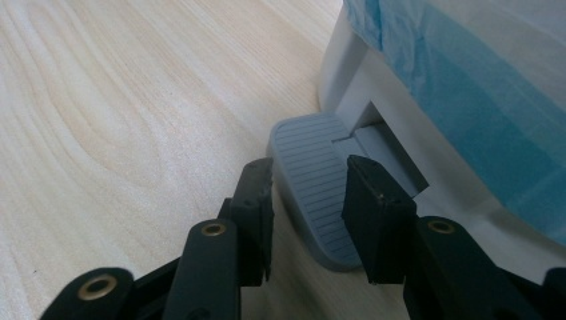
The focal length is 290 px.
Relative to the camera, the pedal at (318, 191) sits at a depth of 4 in.
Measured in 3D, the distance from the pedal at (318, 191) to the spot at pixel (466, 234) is 2 in.
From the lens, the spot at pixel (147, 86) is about 5 in away.
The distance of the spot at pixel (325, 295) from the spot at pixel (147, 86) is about 5 in.
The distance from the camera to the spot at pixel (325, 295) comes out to 4 in.
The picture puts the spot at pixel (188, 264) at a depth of 2 in.
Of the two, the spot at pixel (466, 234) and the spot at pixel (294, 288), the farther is the spot at pixel (294, 288).
